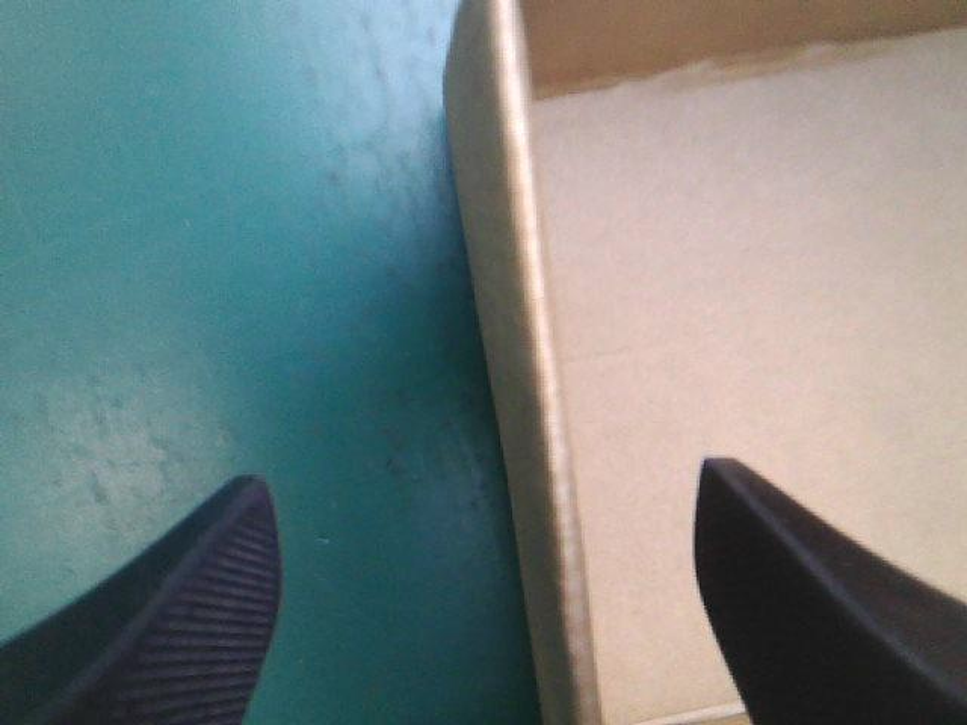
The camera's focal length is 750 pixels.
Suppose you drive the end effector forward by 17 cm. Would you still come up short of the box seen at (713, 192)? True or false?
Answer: false
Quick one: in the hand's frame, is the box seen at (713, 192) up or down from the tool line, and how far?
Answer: 3.5 cm up
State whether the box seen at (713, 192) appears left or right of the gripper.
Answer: right
